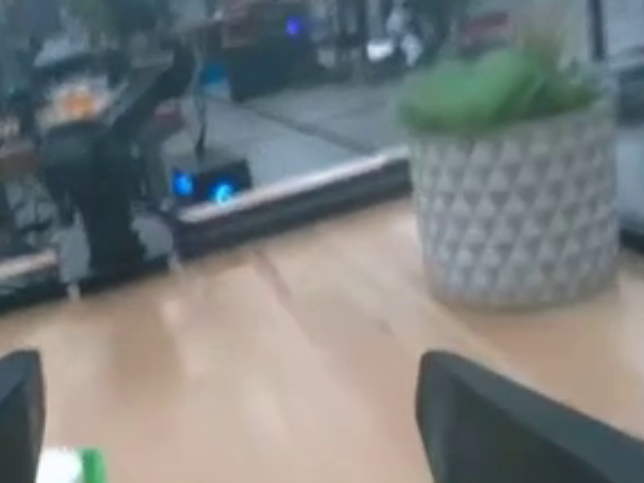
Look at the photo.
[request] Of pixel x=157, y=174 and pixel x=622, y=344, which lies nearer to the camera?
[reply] pixel x=622, y=344
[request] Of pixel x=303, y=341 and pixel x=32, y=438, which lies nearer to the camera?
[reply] pixel x=32, y=438
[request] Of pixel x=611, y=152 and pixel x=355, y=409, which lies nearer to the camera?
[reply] pixel x=355, y=409
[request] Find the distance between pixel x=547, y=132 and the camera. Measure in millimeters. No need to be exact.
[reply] The camera is 495mm from pixel x=547, y=132.
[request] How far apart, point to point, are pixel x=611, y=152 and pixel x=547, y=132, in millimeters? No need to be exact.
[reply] Estimated: 59mm.
